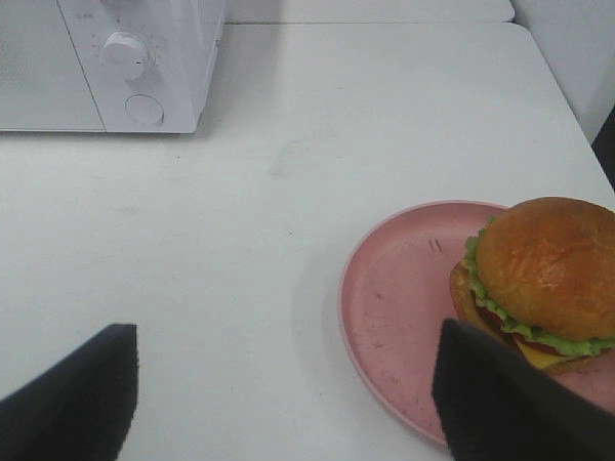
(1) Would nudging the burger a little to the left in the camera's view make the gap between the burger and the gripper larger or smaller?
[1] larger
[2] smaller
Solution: 2
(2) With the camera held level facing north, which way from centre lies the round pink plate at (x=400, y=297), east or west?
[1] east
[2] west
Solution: 1
